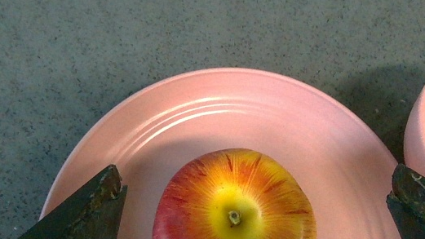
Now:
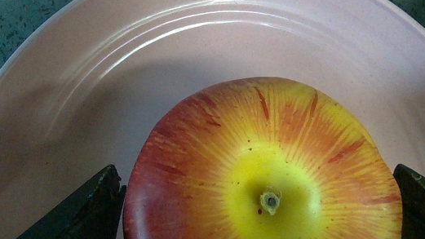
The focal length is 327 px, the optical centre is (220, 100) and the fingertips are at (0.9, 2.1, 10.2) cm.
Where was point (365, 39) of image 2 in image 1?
[313, 119]
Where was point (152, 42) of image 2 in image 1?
[167, 128]
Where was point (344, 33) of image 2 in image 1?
[299, 115]
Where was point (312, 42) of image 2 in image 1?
[277, 122]
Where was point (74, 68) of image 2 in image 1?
[117, 148]
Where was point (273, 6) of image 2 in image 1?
[248, 100]
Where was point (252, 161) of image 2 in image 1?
[225, 194]
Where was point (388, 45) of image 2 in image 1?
[329, 122]
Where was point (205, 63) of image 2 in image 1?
[203, 140]
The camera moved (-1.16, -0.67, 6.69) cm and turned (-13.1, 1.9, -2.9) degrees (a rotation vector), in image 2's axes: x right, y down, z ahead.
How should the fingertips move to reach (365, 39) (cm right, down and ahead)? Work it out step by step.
Match in image 1: (313, 119)
Lens distortion: small
With the camera's turn undone = (313, 119) rotated by (13.1, -1.9, 2.9) degrees = (303, 48)
Parallax in x = 303 - 365 = -62 px
Pixels from centre = 303 - 220 = 83 px
Depth = (focal length × move right - pixels from centre × move ahead) / parallax = (327 × (-1.16) - 83 × 6.69) / (-62) = (-379.32 - 555.27) / (-62) = -934.59 / (-62) = 15.1 cm
Right of the camera = (x - centre x) × depth / focal length = (365 - 220) × 15.1 / 327 = 6.7 cm
Down from the camera = (y - centre y) × depth / focal length = (39 - 100) × 15.1 / 327 = -2.8 cm
Offset = (right, down, depth) - fingertips = (6.7, -2.8, 15.1) - (0.9, 2.1, 10.2) = (5.8, -4.9, 4.9) cm
If I closed now, would that point be between the fingertips? no
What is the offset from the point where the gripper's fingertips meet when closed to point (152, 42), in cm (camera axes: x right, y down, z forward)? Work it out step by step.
Match in image 1: (167, 128)
Lens distortion: small
With the camera's turn undone = (167, 128) rotated by (13.1, -1.9, 2.9) degrees = (156, 50)
Parallax in y = 50 - 42 = 8 px, too small to triangulate
Estimated depth ≈ 14.1 cm
Right of the camera = (x - centre x) × depth / focal length = (152 - 220) × 14.1 / 327 = -2.9 cm
Down from the camera = (y - centre y) × depth / focal length = (42 - 100) × 14.1 / 327 = -2.5 cm
Offset = (right, down, depth) - fingertips = (-2.9, -2.5, 14.1) - (0.9, 2.1, 10.2) = (-3.8, -4.6, 3.9) cm
If I closed now, would that point be between the fingertips? no
